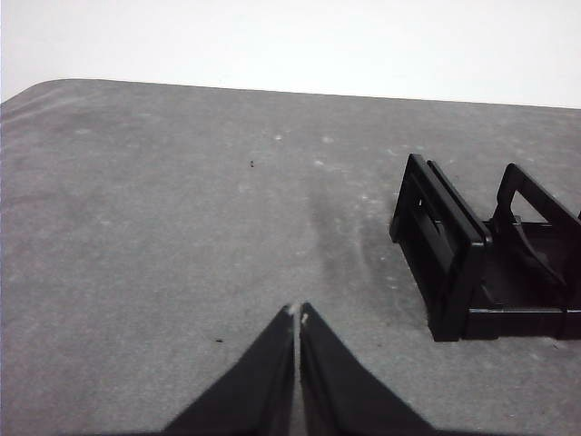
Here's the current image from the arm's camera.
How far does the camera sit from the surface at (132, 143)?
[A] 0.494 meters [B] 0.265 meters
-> [A] 0.494 meters
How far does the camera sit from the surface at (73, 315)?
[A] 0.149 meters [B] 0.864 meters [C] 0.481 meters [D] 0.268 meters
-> [D] 0.268 meters
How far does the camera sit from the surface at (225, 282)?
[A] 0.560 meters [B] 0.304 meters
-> [B] 0.304 meters
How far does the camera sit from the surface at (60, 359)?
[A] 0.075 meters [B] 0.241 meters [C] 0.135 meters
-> [B] 0.241 meters
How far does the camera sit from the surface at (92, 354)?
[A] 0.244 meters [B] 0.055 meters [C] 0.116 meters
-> [A] 0.244 meters
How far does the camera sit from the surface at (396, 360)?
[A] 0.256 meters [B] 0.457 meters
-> [A] 0.256 meters
